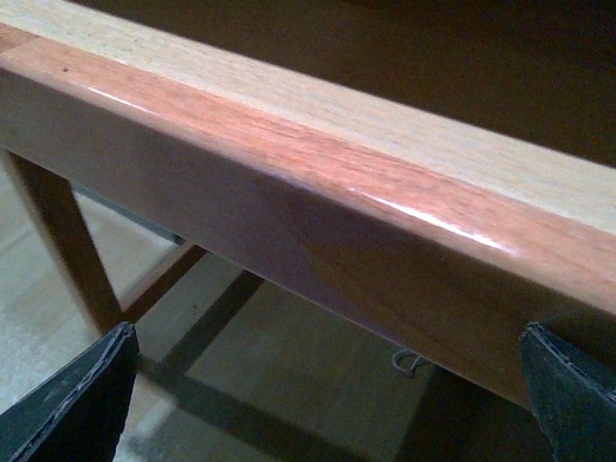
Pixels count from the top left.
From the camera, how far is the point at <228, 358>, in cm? That's 83.3 cm.
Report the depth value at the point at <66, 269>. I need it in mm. Its depth is about 635 mm.
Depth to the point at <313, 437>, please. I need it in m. 0.751 m or so.
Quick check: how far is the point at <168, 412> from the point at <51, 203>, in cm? It's about 40.8 cm.
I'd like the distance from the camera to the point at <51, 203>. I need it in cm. Close to 55.5 cm.
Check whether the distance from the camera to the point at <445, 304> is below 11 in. yes
